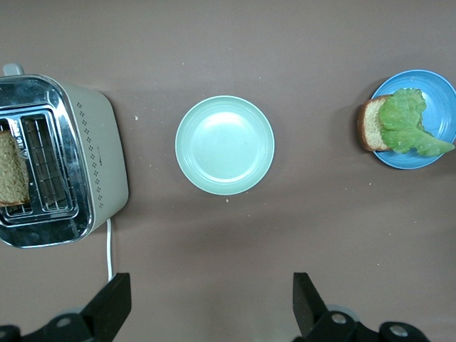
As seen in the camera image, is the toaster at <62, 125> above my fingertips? yes
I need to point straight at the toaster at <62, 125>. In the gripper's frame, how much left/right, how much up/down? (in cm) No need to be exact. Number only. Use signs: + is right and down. -23, -11
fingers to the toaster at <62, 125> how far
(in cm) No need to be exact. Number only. 34
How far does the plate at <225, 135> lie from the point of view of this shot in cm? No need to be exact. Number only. 57
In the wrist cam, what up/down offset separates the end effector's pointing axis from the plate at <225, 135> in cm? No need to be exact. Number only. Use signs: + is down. -10
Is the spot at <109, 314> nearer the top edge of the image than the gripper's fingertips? no
